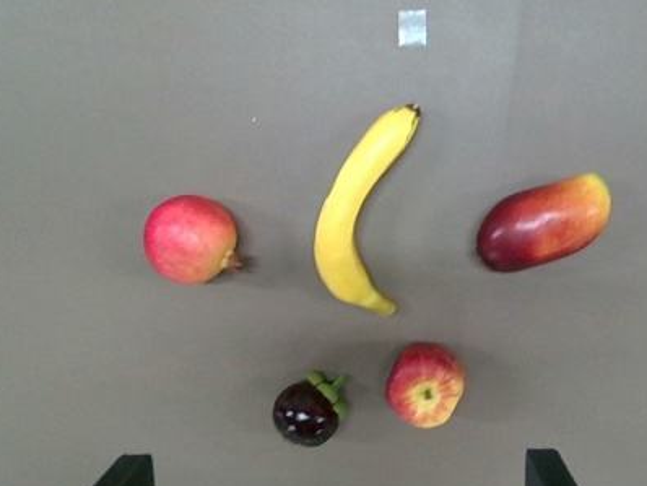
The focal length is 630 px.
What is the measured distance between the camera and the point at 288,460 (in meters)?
0.636

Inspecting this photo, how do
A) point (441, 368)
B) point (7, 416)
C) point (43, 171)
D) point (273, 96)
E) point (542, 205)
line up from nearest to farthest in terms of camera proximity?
1. point (542, 205)
2. point (441, 368)
3. point (273, 96)
4. point (43, 171)
5. point (7, 416)

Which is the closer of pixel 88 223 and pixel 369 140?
pixel 369 140

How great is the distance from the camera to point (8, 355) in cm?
65.6

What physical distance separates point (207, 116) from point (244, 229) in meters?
0.109

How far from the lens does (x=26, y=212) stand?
2.050 feet

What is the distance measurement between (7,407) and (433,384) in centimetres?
43.4

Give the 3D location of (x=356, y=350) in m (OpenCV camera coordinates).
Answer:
(0.033, 0.102, 0.604)

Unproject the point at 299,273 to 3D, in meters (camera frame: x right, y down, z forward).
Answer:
(-0.021, 0.029, 0.598)

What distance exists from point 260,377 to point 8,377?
10.07 inches

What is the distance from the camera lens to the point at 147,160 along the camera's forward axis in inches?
23.56

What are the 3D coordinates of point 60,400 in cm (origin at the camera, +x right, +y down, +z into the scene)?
(-26.1, 15.7, 65.8)

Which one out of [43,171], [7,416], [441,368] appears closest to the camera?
[441,368]

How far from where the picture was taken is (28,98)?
1.979 ft

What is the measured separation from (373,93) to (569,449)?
1.269 ft

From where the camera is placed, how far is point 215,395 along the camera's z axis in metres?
0.633

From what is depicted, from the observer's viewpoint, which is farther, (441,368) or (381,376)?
(381,376)

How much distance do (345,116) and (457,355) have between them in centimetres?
24.6

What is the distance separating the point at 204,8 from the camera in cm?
56.5

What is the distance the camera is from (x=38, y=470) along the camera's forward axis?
26.65 inches

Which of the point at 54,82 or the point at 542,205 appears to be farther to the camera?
the point at 54,82

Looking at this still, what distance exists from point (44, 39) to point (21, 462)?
42.2 cm

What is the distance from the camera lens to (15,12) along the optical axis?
0.590m
